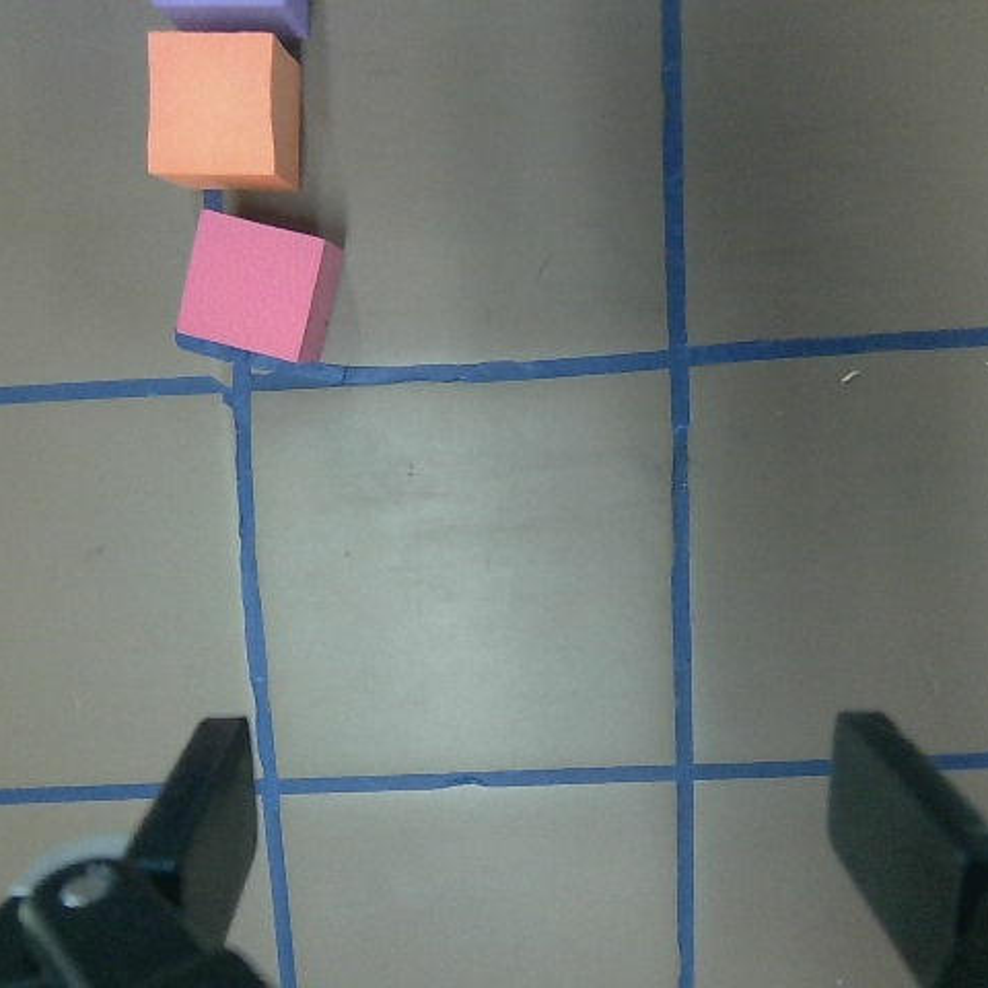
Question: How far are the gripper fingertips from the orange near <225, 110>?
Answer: Around 14.5 inches

